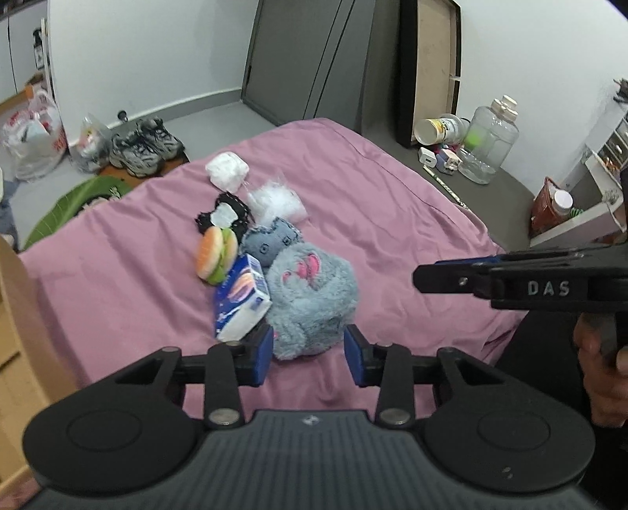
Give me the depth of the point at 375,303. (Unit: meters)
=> The z-distance from the camera to the point at 375,303 is 0.298 meters.
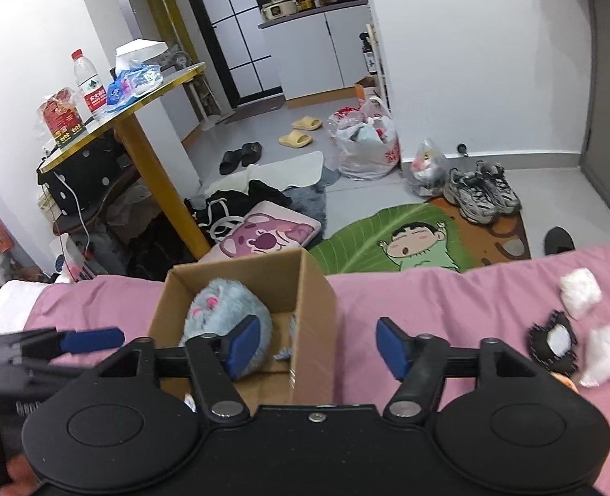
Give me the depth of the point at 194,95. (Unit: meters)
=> The z-distance from the camera to the point at 194,95 is 2.440 meters.
